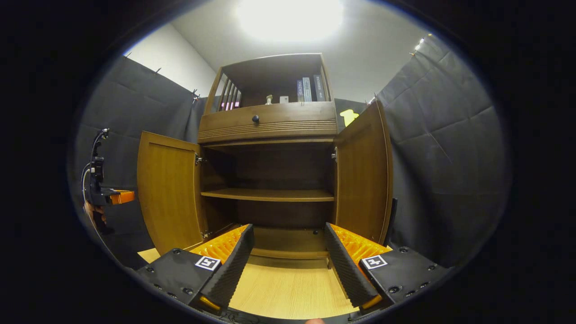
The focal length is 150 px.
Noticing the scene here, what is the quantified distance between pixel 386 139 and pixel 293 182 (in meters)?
0.648

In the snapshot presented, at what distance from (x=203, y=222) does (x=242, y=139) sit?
0.418m

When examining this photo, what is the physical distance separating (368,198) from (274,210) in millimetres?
639

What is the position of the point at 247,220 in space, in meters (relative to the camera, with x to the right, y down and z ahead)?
(-0.254, 0.380, 0.797)

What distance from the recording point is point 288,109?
0.475 meters

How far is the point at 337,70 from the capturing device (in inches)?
57.20

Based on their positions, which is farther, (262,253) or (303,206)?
(303,206)

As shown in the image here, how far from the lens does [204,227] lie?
48.0 centimetres

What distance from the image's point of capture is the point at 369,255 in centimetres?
7.2

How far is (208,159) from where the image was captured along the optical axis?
1.835 feet

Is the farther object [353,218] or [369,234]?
[353,218]

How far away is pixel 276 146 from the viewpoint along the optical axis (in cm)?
53.4

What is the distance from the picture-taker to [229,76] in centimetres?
68.1

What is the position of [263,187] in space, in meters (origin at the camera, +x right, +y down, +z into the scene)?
(-0.149, 0.142, 0.808)

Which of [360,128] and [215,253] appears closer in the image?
[215,253]

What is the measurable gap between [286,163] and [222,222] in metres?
0.499

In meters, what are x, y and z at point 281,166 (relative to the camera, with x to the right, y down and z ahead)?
(-0.043, 0.007, 0.802)

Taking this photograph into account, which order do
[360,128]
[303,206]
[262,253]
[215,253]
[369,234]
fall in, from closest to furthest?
[215,253] → [369,234] → [360,128] → [262,253] → [303,206]

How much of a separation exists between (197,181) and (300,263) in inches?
22.60

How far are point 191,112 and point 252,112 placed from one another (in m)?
0.970

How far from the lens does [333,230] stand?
0.408 feet

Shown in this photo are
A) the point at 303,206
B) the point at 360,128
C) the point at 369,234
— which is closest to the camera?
the point at 369,234

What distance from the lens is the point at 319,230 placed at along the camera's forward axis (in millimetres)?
704
